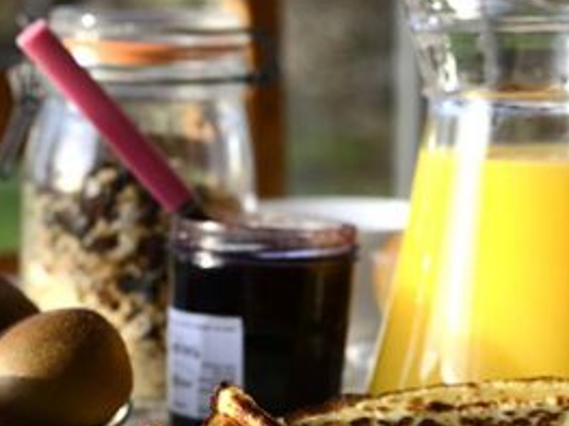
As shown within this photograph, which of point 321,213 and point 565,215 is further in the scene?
point 321,213

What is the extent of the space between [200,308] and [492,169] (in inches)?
6.8

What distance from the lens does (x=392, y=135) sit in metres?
4.04

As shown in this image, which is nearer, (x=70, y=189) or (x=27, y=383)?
(x=27, y=383)

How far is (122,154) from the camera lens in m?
1.05

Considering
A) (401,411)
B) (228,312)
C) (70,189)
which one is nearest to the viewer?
(401,411)

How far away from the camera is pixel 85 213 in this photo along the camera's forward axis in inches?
44.6

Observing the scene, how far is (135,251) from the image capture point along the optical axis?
1124 mm

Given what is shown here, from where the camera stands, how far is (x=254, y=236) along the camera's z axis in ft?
3.11

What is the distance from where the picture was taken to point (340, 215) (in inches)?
51.5

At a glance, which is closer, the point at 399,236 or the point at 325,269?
the point at 325,269

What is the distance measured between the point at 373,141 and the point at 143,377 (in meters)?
2.98

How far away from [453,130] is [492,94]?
0.03 meters

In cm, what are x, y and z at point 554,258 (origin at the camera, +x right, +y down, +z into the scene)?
(14, 2, 97)

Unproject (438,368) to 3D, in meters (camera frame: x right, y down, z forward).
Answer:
(0.08, 0.08, 0.97)

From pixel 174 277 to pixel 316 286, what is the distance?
0.08 meters

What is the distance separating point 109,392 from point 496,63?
272 millimetres

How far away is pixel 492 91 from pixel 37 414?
30 cm

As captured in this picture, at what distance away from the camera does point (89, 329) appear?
2.84ft

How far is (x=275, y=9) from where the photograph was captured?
1.88m

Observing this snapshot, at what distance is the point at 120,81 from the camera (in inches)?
45.2

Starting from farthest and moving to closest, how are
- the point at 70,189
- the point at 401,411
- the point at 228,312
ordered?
the point at 70,189 > the point at 228,312 > the point at 401,411

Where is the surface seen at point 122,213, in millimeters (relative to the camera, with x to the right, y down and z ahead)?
(-100, 0, 1127)
